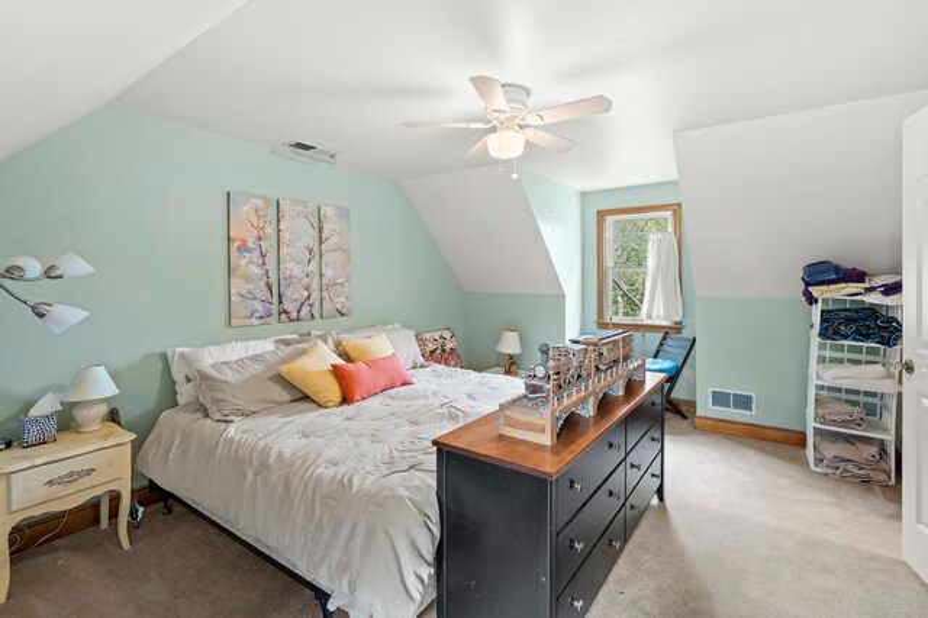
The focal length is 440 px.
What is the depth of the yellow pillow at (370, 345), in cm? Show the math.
Edge pixels: (340, 351), (390, 342)
Real size ≈ 37.7 cm
Apparent size = √((390 − 340)² + (351 − 342)²) = 51 px
Depth = focal length × real size ÷ apparent size = 440 × 37.7 ÷ 51 = 325.3 cm
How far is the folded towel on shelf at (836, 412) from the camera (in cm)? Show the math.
Edge pixels: (814, 409), (864, 415)
Real size ≈ 35.3 cm
Apparent size = √((864 − 814)² + (415 − 409)²) = 50 px
Depth = focal length × real size ÷ apparent size = 440 × 35.3 ÷ 50 = 310.6 cm
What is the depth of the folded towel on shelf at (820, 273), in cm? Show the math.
Edge pixels: (801, 276), (843, 267)
Real size ≈ 30.3 cm
Apparent size = √((843 − 801)² + (276 − 267)²) = 43 px
Depth = focal length × real size ÷ apparent size = 440 × 30.3 ÷ 43 = 310.0 cm
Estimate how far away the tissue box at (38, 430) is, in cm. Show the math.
Edge pixels: (21, 430), (57, 430)
Real size ≈ 17.6 cm
Apparent size = 57 − 21 = 36 px
Depth = focal length × real size ÷ apparent size = 440 × 17.6 ÷ 36 = 215.1 cm
